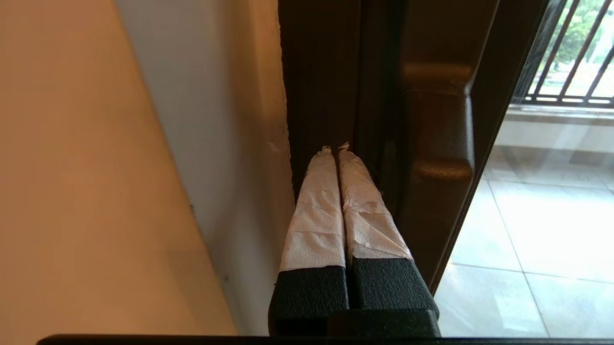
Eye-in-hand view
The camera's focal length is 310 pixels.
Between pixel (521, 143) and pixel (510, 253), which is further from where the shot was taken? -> Looks like pixel (521, 143).
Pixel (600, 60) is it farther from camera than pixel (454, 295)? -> yes
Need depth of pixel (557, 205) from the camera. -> About 5.2 ft.
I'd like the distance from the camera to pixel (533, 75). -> Around 5.6 ft.
